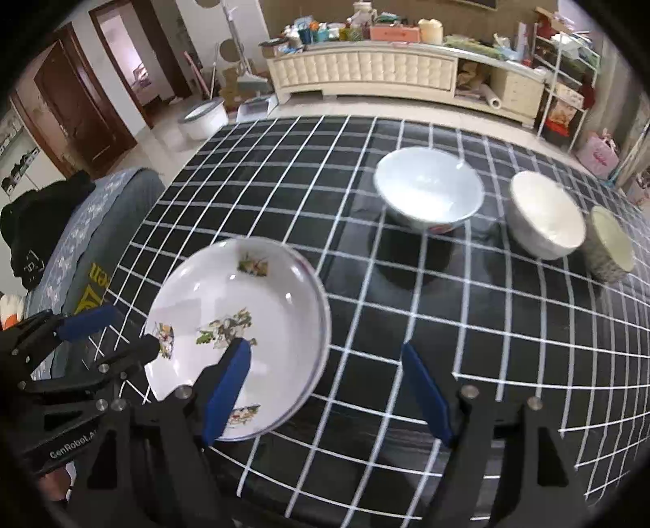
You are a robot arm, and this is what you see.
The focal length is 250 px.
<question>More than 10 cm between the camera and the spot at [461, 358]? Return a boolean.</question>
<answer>True</answer>
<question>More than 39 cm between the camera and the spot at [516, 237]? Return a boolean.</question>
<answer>False</answer>
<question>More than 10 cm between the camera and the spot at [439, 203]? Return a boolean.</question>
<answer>True</answer>
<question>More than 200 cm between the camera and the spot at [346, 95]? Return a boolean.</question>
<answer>False</answer>
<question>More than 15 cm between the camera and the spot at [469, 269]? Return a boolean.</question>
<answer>True</answer>
